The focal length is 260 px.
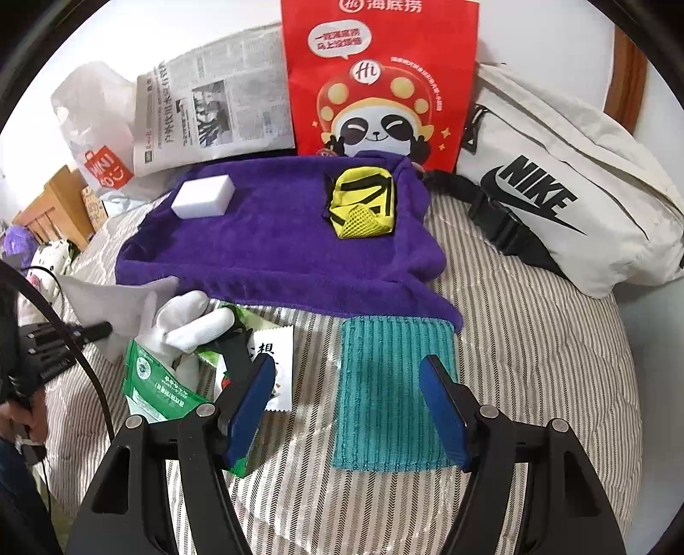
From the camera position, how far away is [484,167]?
0.872 feet

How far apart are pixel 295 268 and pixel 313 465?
0.577 ft

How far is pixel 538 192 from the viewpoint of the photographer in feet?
0.715

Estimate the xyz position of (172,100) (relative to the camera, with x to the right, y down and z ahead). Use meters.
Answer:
(-0.270, -0.293, 0.256)

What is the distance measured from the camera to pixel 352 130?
0.966 feet

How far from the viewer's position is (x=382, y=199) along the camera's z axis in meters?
0.272

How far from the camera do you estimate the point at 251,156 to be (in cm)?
34.1

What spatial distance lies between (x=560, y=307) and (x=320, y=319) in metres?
0.257

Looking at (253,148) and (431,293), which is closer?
(431,293)

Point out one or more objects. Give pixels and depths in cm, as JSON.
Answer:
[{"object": "striped bed", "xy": [535, 342], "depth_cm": 19.8}]

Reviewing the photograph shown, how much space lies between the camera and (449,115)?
0.253m

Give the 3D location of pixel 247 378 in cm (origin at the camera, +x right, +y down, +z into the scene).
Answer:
(-3.9, 3.4, 9.3)

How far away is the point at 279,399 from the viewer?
15.6 centimetres

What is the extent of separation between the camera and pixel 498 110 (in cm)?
21.9

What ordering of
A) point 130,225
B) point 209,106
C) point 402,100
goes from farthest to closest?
point 130,225 > point 209,106 > point 402,100

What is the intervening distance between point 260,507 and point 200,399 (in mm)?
90

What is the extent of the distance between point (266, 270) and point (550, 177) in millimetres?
318

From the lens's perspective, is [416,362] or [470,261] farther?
[470,261]
